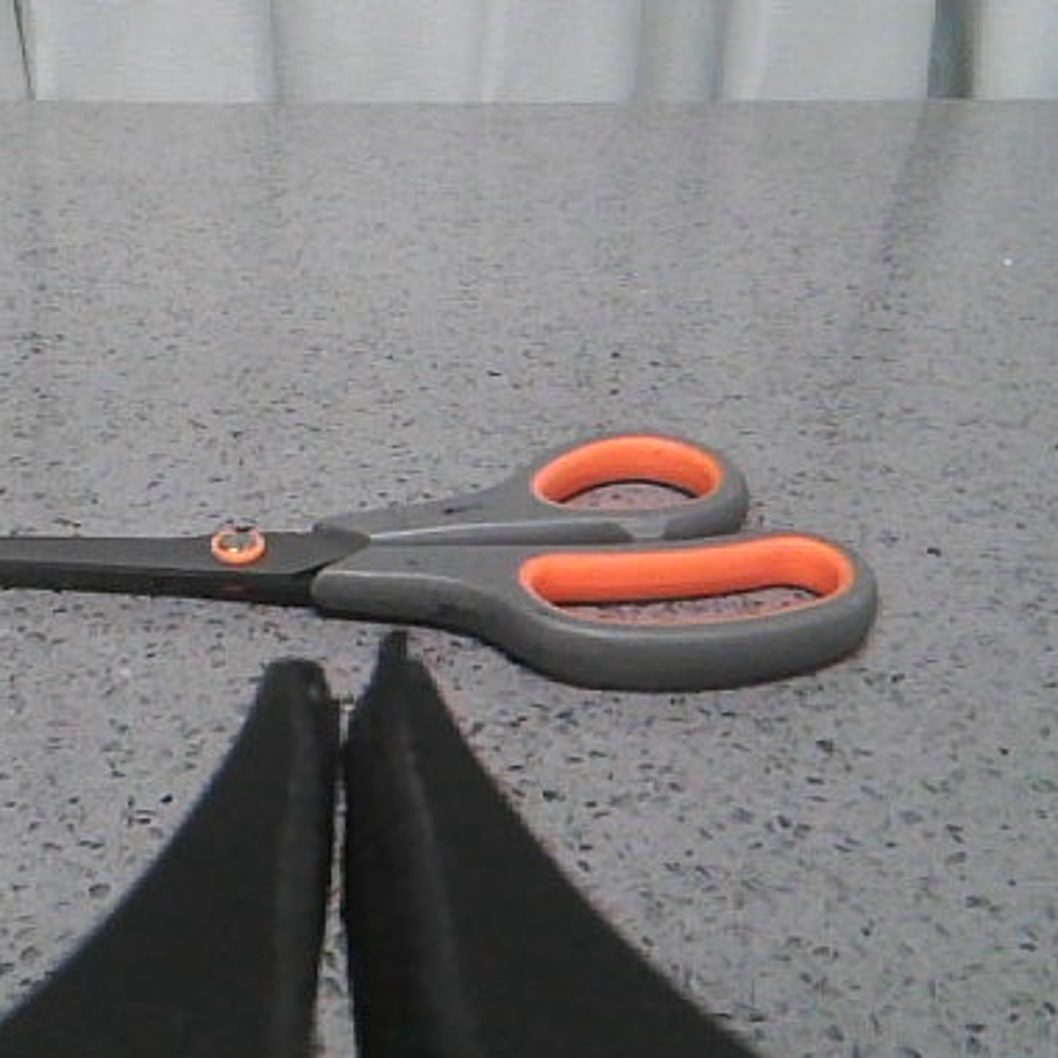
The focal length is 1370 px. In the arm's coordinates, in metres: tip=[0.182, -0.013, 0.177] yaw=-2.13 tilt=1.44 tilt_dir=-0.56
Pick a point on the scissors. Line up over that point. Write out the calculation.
Scissors: pixel (407, 563)
Where the gripper would land: below the picture
Offset right in the picture ~ 0.014 m
Offset up in the picture ~ 0.123 m
Picture right, in the arm's axes = (cos(yaw), sin(yaw)) = (cos(-2.13), sin(-2.13)) = (-0.531, -0.848)
Picture up, in the arm's axes = (-sin(yaw), cos(yaw)) = (0.848, -0.531)
Move = offset right * picture right + offset up * picture up = 0.014 * (-0.531, -0.848) + 0.123 * (0.848, -0.531) = (0.097, -0.077) m
Target = tip + move = (0.182, -0.013) + (0.097, -0.077) = (0.279, -0.090) m
Distance to move = sqrt(0.097**2 + (-0.077)**2) = 0.124 m
Lined up before moving (within 0.02 m)? 0.124 >= 0.02, so no
